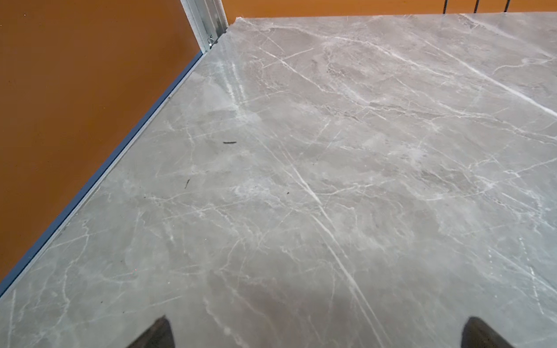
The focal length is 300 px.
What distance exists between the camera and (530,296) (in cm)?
14.1

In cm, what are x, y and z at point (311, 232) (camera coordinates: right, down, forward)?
(2.3, 3.6, 19.5)

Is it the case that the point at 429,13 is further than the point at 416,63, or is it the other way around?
the point at 429,13

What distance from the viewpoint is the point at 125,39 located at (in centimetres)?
33.5

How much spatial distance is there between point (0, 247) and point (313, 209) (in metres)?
0.223

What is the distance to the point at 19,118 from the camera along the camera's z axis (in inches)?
10.01

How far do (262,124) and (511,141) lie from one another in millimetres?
204

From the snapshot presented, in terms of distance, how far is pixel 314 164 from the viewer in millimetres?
233

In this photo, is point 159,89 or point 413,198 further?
point 159,89

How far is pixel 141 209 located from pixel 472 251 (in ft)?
0.756

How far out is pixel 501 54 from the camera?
269 millimetres

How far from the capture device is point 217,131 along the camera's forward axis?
284 mm

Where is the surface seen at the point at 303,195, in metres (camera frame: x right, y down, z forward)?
(0.019, 0.015, 0.215)

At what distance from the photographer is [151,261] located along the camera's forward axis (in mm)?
211

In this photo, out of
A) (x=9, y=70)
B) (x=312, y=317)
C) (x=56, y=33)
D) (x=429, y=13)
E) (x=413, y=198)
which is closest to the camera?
(x=312, y=317)

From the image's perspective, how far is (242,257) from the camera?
0.197m

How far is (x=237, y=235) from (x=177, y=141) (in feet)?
0.394

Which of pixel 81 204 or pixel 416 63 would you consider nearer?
pixel 81 204

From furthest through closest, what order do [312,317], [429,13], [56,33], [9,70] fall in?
[429,13]
[56,33]
[9,70]
[312,317]

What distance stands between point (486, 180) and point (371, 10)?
0.297m

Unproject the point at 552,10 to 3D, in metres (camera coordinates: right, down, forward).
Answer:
(0.337, -0.188, 0.319)

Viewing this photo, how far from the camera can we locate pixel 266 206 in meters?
0.217

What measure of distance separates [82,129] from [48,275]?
12.4 centimetres
